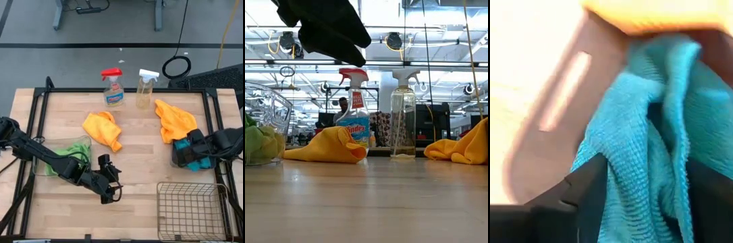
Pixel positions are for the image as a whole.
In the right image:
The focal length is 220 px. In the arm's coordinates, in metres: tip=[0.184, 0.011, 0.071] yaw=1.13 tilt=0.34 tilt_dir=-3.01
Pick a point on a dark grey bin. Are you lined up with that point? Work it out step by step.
Dark grey bin: pixel (551, 128)
Spot straight below the gripper: (642, 159)
Error right in the picture ≈ -0.095 m
Error up in the picture ≈ 0.005 m
Picture right, in the arm's axes = (cos(yaw), sin(yaw)) = (cos(1.13), sin(1.13)) = (0.427, 0.904)
Picture up, in the arm's axes = (-sin(yaw), cos(yaw)) = (-0.904, 0.427)
Move = error right × picture right + error up × picture up = -0.095 × (0.427, 0.904) + 0.005 × (-0.904, 0.427) = (-0.045, -0.084) m
Goal = tip + move = (0.184, 0.011) + (-0.045, -0.084) = (0.139, -0.073) m
Length of the move = √((-0.045)² + (-0.084)²) = 0.095 m
Lined up (within 0.02 m)? 0.095 ≥ 0.02, so no
